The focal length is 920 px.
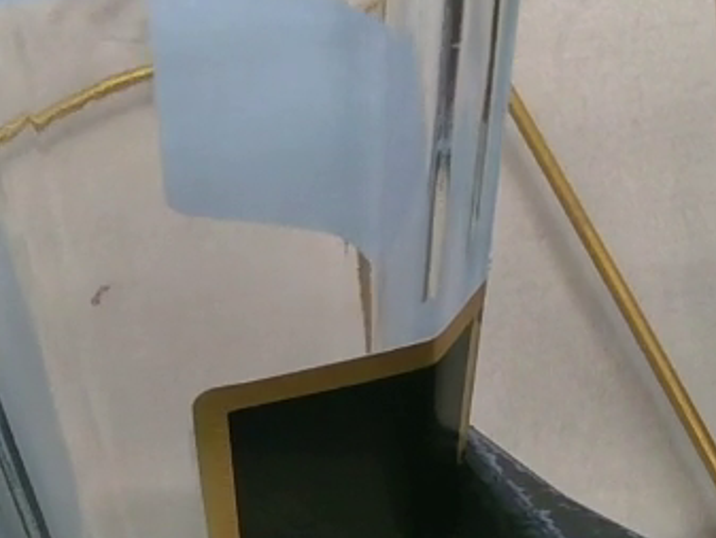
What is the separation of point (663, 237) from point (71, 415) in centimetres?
23.3

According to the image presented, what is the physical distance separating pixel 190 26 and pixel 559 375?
212 mm

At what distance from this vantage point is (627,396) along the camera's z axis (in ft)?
0.888

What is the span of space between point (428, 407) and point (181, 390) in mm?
30

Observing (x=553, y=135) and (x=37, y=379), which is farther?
(x=553, y=135)

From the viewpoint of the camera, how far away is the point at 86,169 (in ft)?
0.282

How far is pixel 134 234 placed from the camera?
0.090 m

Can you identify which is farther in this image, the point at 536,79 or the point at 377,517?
the point at 536,79

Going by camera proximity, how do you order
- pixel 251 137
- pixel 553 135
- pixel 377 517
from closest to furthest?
1. pixel 251 137
2. pixel 377 517
3. pixel 553 135

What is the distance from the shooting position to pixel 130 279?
92 mm

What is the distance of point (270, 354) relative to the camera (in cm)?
9.9

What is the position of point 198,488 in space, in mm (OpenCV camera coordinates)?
(-19, 26, 108)

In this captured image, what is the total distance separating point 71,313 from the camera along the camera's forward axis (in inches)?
3.69

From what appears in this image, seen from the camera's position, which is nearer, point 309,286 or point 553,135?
point 309,286

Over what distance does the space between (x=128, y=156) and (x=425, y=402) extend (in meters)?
0.046

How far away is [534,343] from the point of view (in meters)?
0.277

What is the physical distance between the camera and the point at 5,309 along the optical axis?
9.3 cm

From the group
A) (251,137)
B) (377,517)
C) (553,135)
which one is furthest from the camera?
(553,135)

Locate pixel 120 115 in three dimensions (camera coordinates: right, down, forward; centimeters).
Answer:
(-2.2, -1.4, 8.4)

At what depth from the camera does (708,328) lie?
282 millimetres

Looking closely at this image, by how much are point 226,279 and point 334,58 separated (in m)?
0.025

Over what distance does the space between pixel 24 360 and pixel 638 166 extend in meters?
0.248

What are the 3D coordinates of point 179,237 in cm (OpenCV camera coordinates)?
(-1.8, -0.3, 9.1)
